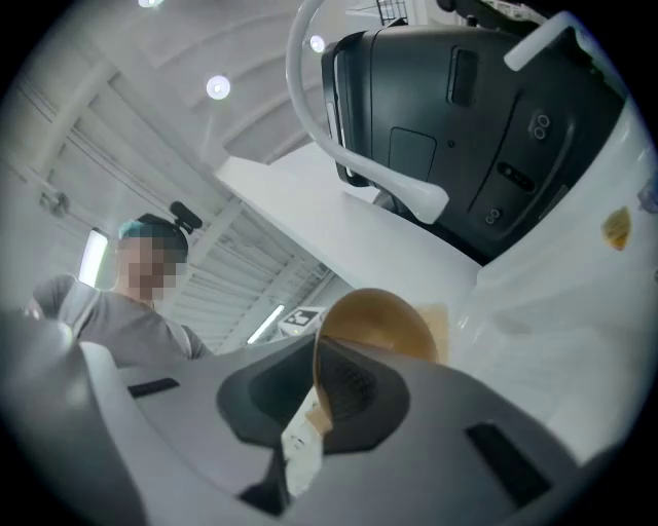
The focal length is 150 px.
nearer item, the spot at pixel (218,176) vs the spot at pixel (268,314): The spot at pixel (218,176)
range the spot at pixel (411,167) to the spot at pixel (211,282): 265.5 centimeters
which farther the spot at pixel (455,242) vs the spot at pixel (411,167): The spot at pixel (455,242)
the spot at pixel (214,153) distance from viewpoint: 108.3 centimeters
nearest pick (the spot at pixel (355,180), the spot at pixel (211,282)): The spot at pixel (355,180)
